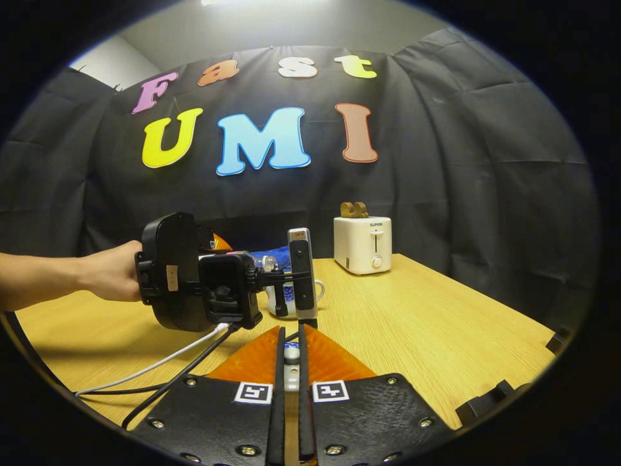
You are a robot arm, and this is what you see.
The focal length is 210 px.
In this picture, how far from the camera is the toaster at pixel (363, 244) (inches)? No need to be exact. 21 inches
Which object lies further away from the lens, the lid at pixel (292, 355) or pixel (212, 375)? the lid at pixel (292, 355)
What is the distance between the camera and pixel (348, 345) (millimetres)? 232 millimetres
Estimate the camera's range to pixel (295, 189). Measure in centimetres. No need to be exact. 74 centimetres
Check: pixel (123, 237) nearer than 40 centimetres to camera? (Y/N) N
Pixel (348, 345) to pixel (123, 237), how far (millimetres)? 993 millimetres
